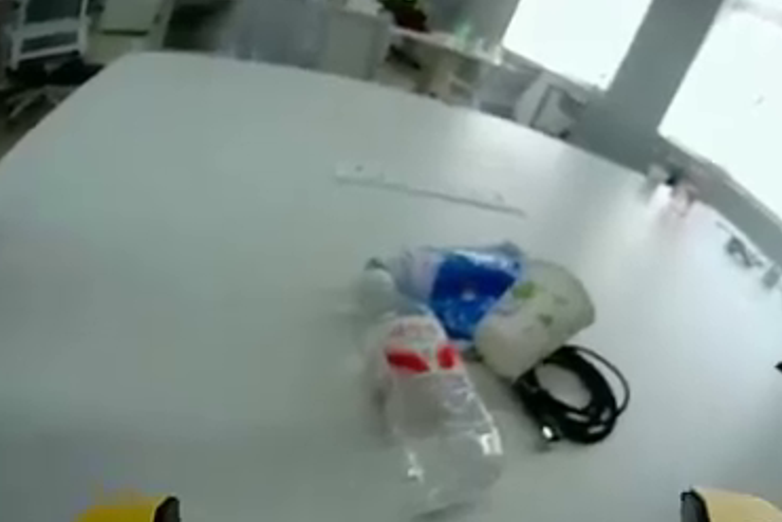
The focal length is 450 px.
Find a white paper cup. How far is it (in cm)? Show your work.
Location: (546, 309)
Opposite edges: (487, 365), (575, 276)
Span in pixels = √((575 - 487)² + (365 - 276)²) = 125 px
Physical span ≈ 9.9 cm
Depth = focal length × physical span / span in pixels = 450 × 9.9 / 125 = 35.6 cm
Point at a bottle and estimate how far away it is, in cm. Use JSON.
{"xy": [442, 425], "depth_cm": 25.2}
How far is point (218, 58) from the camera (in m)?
0.85
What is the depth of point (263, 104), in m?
0.67
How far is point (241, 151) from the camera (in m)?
0.52
